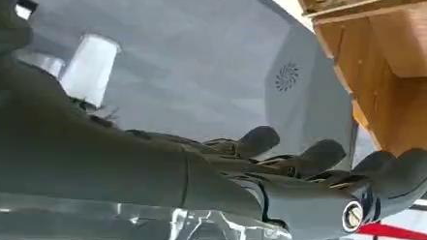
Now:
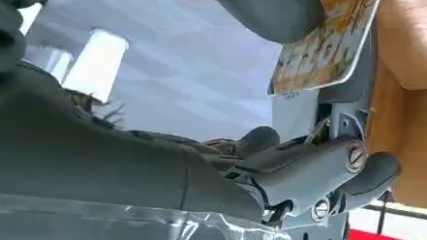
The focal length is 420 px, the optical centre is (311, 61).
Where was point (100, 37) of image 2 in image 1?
[91, 41]
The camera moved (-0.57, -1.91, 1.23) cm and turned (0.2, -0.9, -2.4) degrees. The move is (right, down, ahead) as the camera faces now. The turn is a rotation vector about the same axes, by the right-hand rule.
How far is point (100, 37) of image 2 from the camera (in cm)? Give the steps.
Match in image 1: (91, 41)
Lens distortion: small
Without the rotation = (91, 41) rotated by (-0.2, 0.9, 2.4) degrees = (100, 34)
Parallax in y = 34 - 37 = -3 px, too small to triangulate
Estimated depth ≈ 254.9 cm
